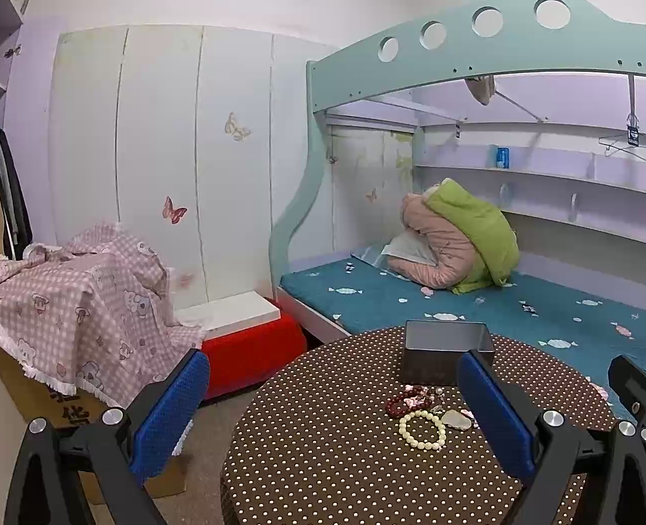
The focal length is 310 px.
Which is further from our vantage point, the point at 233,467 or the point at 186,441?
the point at 186,441

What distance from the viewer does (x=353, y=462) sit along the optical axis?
30.8cm

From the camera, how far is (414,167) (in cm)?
212.0

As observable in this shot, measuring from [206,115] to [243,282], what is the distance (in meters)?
0.897

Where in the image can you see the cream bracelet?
(423, 429)

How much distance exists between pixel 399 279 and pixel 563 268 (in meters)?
0.995

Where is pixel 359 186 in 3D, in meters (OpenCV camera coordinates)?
(0.226, -0.477, 1.902)

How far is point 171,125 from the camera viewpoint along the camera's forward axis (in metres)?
1.228

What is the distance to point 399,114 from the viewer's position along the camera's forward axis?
1.899 m

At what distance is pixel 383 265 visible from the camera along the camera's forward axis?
1.793m

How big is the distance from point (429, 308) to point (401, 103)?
1037 millimetres

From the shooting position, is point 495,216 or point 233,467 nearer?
point 233,467

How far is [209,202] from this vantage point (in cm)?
142.6

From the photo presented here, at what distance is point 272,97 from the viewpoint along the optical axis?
57.49 inches

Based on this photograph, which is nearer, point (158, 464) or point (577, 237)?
point (158, 464)

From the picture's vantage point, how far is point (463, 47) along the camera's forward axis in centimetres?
76.4

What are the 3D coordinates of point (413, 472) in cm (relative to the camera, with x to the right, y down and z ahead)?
(10.2, 24.1, 28.4)

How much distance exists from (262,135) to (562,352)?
1678 mm

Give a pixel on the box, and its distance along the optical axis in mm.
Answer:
[443, 350], 412 mm
